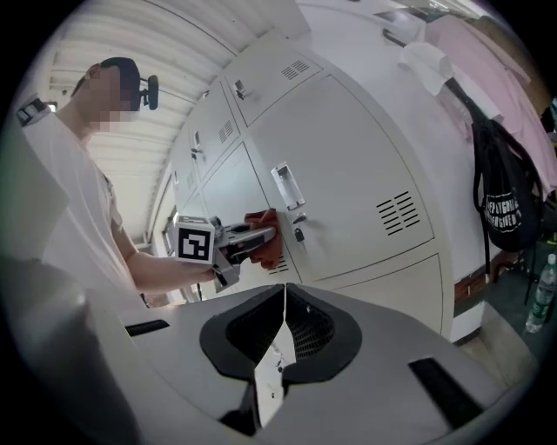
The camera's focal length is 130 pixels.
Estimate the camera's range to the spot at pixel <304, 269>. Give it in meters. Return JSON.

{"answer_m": 0.282}

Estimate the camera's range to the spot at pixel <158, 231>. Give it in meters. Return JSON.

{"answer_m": 3.152}

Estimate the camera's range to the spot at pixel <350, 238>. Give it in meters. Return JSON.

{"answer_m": 0.229}

